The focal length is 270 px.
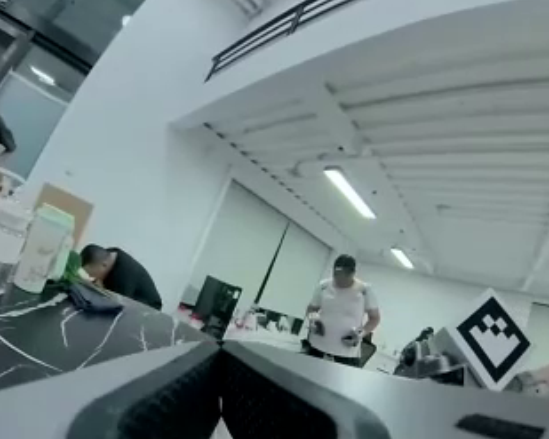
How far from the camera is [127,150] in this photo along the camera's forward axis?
9.382 feet

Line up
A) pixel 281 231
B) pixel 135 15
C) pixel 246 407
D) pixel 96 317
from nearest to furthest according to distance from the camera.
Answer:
pixel 246 407, pixel 96 317, pixel 135 15, pixel 281 231

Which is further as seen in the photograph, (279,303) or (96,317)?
(279,303)

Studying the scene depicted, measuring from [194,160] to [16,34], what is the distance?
290.7cm

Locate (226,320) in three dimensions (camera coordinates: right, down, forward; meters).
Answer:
(-0.620, 1.388, 3.490)

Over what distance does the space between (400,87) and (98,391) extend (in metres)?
2.475

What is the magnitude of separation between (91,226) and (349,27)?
3150mm

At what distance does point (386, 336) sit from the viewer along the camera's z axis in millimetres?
5354

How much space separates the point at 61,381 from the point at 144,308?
0.801m

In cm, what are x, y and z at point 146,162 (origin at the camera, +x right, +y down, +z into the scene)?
(-157.9, -72.0, 304.3)

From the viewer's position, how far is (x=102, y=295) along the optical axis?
0.597m

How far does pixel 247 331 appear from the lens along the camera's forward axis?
4360 mm

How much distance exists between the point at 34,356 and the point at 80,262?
410 millimetres

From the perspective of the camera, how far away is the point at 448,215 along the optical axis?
11.754 feet

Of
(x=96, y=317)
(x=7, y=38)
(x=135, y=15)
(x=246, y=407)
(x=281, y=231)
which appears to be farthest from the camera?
(x=281, y=231)

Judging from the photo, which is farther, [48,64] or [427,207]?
[427,207]

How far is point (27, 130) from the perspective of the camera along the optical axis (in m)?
2.220

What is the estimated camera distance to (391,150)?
2.807 metres

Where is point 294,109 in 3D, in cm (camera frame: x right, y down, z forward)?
(22.8, -114.4, 270.9)

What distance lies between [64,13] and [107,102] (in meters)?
1.511

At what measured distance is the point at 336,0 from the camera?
2191 millimetres

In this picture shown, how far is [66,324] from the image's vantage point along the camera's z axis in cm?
38.3

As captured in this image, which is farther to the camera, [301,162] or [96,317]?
[301,162]
